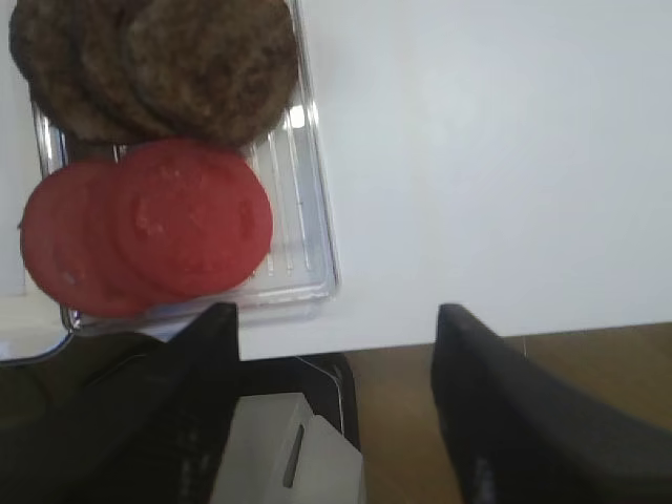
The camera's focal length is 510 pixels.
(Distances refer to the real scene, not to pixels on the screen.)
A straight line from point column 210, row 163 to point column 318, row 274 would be 9 centimetres long.
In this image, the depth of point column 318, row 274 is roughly 29 centimetres.
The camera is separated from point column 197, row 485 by 9 centimetres.
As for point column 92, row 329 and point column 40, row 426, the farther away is point column 92, row 329.
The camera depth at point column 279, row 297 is 29 centimetres.
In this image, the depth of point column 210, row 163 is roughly 27 centimetres.
